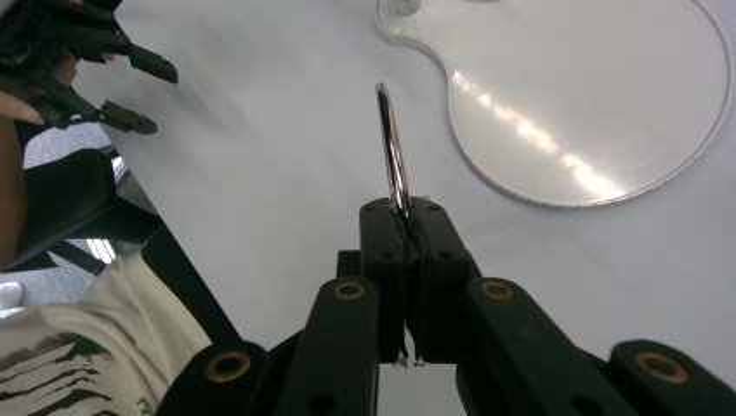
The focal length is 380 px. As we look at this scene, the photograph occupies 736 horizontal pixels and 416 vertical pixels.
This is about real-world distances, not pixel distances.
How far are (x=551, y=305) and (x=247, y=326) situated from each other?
25.3cm

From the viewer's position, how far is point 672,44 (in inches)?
9.53

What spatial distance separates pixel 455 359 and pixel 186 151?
15.18 inches

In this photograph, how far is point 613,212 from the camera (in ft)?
0.82

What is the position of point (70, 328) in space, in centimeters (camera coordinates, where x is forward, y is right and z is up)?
(43.4, -34.4, -14.0)

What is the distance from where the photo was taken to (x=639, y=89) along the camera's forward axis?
245 mm

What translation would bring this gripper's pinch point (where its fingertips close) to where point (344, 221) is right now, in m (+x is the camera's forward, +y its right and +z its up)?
(0.207, -0.028, -0.005)

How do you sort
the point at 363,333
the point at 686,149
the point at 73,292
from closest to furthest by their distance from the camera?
the point at 363,333
the point at 686,149
the point at 73,292

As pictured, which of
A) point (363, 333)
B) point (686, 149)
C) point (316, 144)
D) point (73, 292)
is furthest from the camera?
point (73, 292)

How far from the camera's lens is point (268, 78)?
366 millimetres

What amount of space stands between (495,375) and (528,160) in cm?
23.0

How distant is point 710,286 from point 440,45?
0.24 meters

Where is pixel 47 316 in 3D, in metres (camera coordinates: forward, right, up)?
(0.449, -0.383, -0.131)

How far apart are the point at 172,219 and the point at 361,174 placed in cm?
21.3

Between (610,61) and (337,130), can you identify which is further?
(337,130)

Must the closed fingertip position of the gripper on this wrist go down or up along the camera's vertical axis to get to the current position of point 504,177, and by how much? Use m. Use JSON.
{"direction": "up", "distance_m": 0.028}

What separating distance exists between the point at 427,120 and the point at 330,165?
0.09m

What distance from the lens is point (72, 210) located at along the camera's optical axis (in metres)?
0.48

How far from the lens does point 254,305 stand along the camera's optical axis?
0.34 metres

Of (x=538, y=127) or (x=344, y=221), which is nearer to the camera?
(x=538, y=127)

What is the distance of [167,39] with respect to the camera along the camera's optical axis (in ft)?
1.39

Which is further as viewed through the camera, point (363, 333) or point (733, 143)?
point (733, 143)

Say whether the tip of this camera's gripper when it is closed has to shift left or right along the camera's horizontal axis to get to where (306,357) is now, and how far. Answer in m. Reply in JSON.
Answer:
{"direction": "left", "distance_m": 0.018}

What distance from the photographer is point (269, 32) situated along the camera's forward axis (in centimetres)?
37.2

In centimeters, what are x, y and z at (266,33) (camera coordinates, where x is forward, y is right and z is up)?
(37.3, -10.0, 17.3)

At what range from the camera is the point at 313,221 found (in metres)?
0.33

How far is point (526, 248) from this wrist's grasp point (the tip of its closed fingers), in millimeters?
188
